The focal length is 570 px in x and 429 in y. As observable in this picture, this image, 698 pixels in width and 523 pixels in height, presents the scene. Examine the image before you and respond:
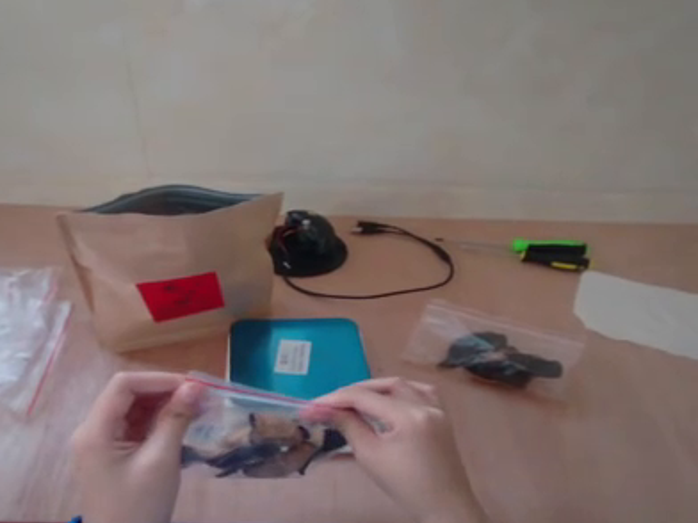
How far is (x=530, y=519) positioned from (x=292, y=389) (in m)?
0.233

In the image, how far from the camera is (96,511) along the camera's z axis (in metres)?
0.255

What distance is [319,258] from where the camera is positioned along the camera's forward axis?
68.8 cm

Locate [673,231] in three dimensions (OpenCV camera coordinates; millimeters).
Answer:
(430, -50, 822)

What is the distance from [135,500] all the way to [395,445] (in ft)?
0.484

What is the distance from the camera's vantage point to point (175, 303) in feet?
1.575

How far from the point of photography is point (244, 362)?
1.689ft

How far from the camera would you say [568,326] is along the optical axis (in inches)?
25.07

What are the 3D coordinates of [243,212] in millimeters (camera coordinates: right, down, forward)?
(-83, -50, 442)

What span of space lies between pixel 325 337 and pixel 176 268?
0.185m

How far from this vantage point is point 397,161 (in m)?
0.723

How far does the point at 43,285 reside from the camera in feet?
1.935

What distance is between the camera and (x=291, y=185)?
738 mm

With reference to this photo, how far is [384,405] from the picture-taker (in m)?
0.330

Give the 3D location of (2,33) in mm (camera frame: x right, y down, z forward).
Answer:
(-350, -304, 566)
